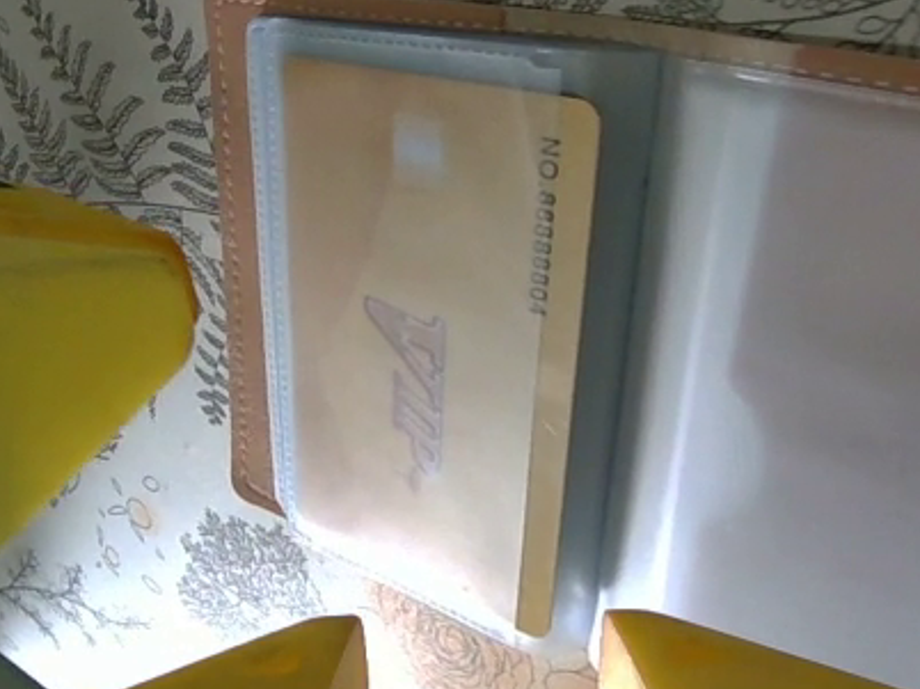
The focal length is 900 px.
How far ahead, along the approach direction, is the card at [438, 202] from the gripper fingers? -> about 53 mm
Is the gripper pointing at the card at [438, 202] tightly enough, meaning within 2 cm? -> no
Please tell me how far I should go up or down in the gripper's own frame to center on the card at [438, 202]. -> up by 32 mm
